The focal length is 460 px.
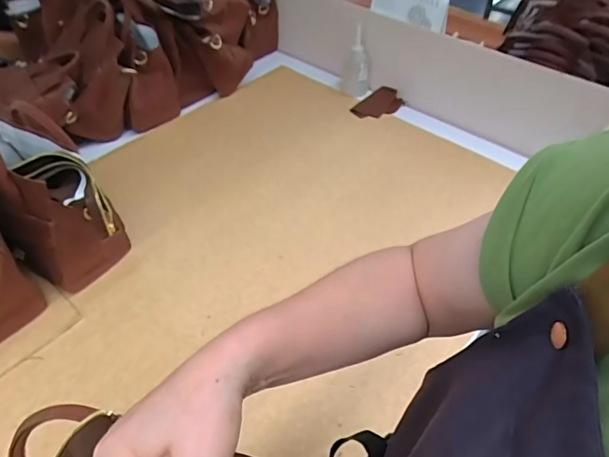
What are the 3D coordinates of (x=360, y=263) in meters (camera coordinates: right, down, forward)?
(0.043, 0.027, 0.360)

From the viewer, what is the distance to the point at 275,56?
1.199 meters

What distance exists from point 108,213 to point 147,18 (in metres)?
0.485

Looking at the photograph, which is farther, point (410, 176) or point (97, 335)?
point (410, 176)

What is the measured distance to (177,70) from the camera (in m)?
1.017

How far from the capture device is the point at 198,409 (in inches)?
9.77

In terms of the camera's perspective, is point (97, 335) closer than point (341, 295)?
No

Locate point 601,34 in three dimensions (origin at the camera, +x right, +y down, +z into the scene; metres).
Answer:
(0.605, -0.396, 0.948)

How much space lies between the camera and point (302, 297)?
1.039 ft

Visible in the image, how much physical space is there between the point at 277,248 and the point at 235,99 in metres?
0.441

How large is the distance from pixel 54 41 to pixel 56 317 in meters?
0.628

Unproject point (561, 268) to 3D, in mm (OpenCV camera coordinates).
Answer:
(125, 20, 225)

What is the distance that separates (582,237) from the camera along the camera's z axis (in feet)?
0.724

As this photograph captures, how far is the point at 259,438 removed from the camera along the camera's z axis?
1.877 ft

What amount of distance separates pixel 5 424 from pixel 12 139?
414 millimetres

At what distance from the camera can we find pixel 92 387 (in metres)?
0.617

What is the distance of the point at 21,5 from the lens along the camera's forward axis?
96.3 cm

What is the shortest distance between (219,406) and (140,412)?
0.042 meters

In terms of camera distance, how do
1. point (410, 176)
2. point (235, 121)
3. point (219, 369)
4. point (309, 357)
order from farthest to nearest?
point (235, 121) → point (410, 176) → point (309, 357) → point (219, 369)

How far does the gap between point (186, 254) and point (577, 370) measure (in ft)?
2.171

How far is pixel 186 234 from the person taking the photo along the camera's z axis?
0.807 m

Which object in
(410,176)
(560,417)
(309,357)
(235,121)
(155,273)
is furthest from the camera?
(235,121)
